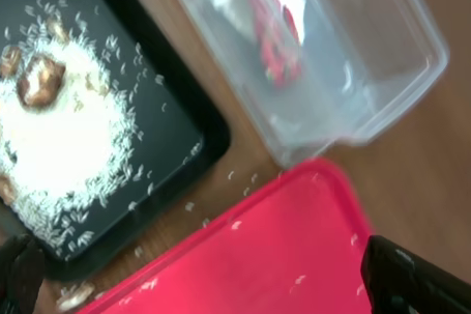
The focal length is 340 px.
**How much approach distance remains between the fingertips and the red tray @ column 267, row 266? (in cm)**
16.8

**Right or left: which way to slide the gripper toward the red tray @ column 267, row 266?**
right

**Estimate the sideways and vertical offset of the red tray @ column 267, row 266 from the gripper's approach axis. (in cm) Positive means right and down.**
6.5, 18.9

